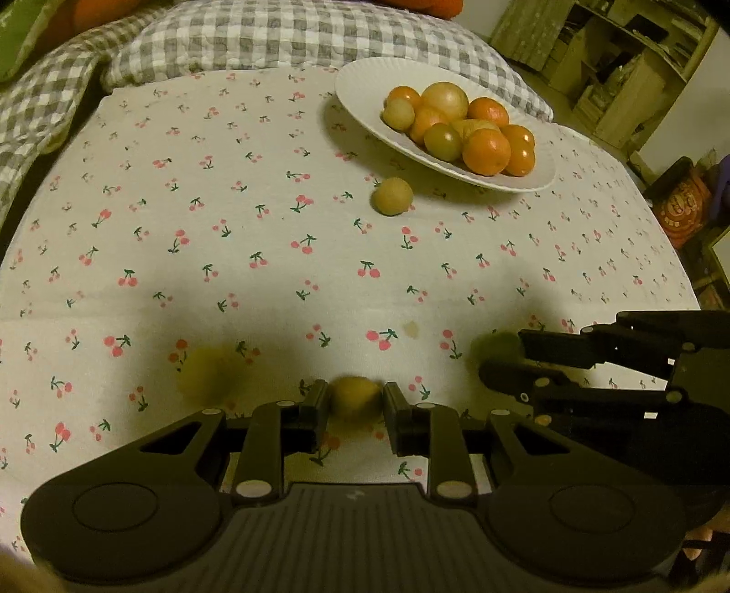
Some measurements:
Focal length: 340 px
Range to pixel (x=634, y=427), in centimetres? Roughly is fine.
9 cm

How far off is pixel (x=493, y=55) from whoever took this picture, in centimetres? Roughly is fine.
36 cm

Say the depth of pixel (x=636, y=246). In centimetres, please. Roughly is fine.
31 cm

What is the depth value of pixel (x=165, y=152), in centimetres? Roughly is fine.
23 cm

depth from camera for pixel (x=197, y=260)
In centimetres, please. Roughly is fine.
19 cm

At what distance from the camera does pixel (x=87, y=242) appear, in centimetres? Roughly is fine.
18 cm

